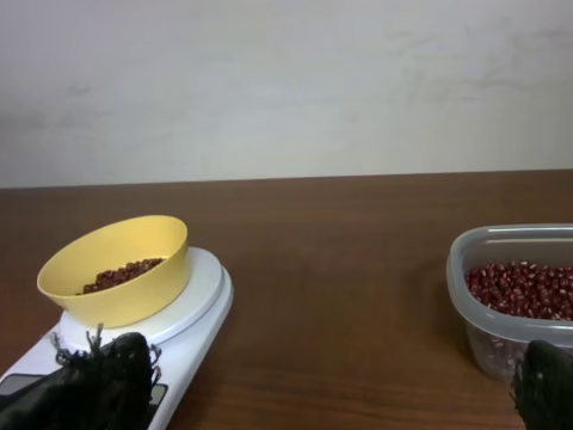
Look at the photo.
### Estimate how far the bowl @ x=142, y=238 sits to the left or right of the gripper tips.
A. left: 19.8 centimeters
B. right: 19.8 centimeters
A

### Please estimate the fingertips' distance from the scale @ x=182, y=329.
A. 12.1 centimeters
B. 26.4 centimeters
B

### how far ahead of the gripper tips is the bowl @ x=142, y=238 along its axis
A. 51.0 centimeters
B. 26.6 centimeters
B

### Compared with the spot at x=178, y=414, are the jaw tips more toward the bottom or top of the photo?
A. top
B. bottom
A

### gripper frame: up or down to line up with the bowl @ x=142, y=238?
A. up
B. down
B

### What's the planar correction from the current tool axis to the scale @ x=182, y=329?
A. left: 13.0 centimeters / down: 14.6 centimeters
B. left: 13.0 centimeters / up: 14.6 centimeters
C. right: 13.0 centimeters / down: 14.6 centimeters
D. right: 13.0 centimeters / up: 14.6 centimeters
A

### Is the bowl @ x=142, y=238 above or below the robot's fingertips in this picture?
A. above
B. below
A

